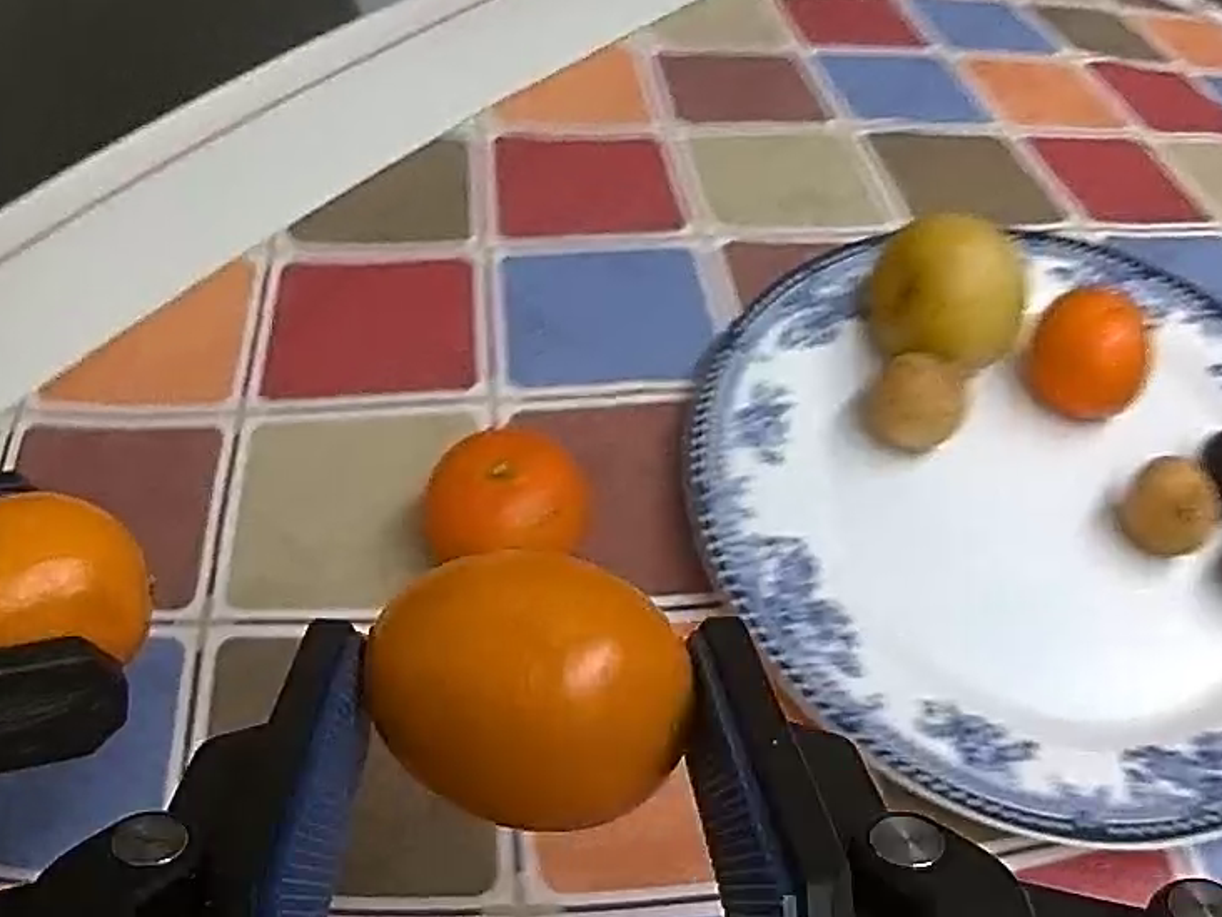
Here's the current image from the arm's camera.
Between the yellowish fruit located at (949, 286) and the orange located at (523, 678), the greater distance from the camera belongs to the yellowish fruit.
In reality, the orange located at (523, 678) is 3 cm wide.
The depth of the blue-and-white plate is 24 cm.
